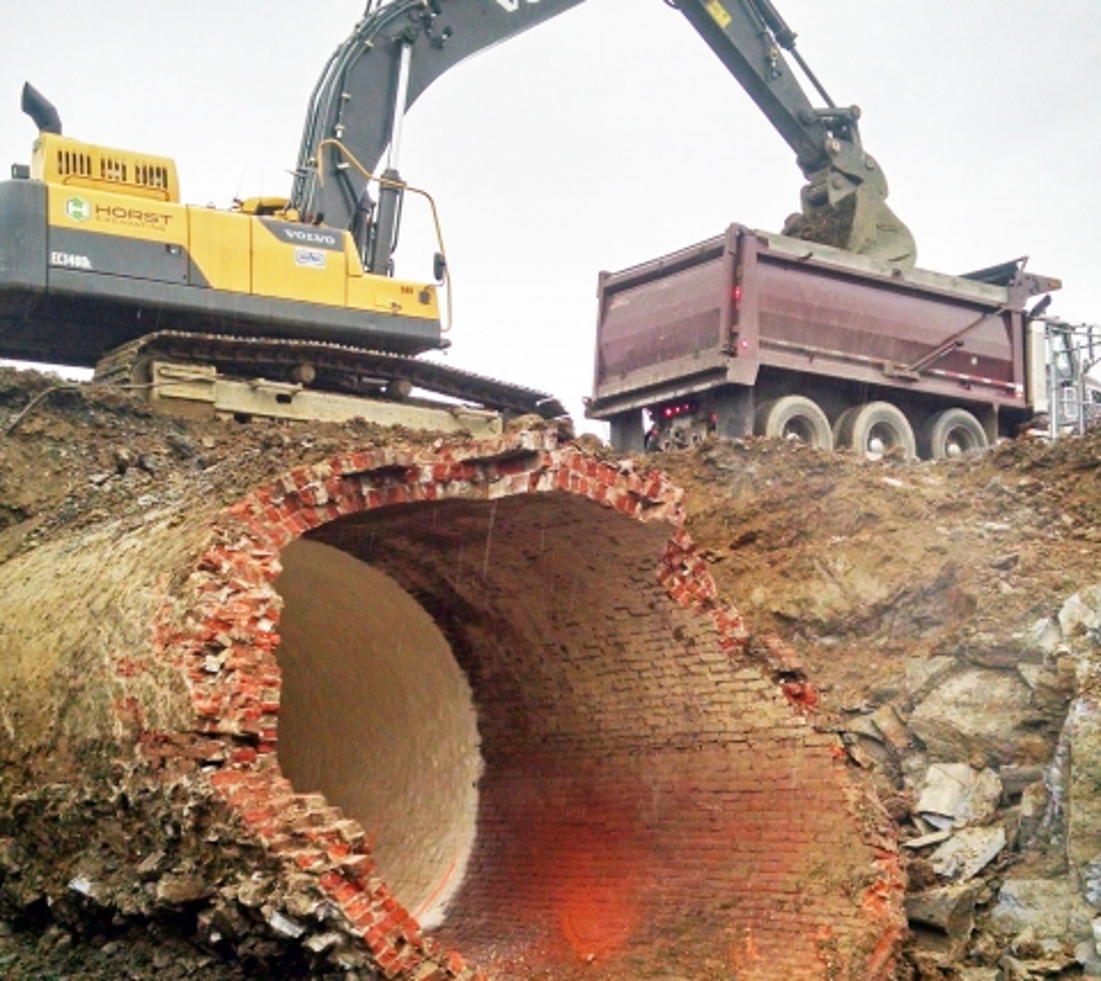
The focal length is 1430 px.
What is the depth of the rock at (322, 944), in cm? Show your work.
Edge pixels: (301, 945), (343, 940)
Actual size ≈ 14.9 cm
Apparent size = √((343 - 301)² + (945 - 940)²) = 42 px
Depth = focal length × actual size / apparent size = 1430 × 14.9 / 42 = 507.3 cm
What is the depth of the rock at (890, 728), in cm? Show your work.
Edge pixels: (879, 708), (905, 749)
Actual size ≈ 28.7 cm
Apparent size = √((905 - 879)² + (749 - 708)²) = 49 px
Depth = focal length × actual size / apparent size = 1430 × 28.7 / 49 = 837.6 cm
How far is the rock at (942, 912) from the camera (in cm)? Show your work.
Edge pixels: (906, 908), (975, 908)
Actual size ≈ 33.0 cm
Apparent size = 975 - 906 = 69 px
Depth = focal length × actual size / apparent size = 1430 × 33.0 / 69 = 683.9 cm
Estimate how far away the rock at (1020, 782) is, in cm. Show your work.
Edge pixels: (999, 774), (1043, 774)
Actual size ≈ 23.1 cm
Apparent size = 1043 - 999 = 44 px
Depth = focal length × actual size / apparent size = 1430 × 23.1 / 44 = 750.8 cm
